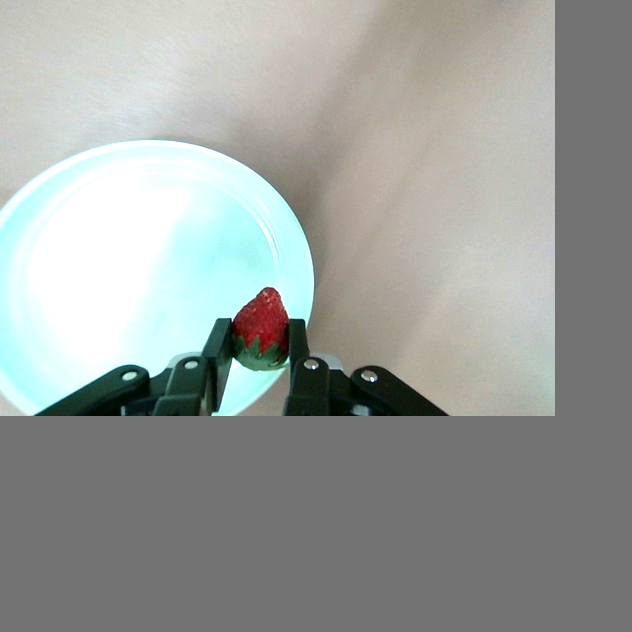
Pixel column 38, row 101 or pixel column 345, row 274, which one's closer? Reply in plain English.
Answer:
That would be pixel column 38, row 101.
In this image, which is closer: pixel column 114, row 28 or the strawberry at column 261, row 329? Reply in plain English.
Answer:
The strawberry at column 261, row 329 is the nearer one.
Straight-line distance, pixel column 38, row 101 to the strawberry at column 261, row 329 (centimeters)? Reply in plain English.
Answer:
Approximately 18.1cm.
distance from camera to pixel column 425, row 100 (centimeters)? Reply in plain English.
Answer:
Pixel column 425, row 100 sits about 25.8cm away.
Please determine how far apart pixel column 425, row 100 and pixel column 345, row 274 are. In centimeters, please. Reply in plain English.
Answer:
Approximately 14.8cm.
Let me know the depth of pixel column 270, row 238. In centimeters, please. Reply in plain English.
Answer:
I'd say 23.8cm.
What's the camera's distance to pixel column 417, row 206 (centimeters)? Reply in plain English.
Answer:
About 27.2cm.
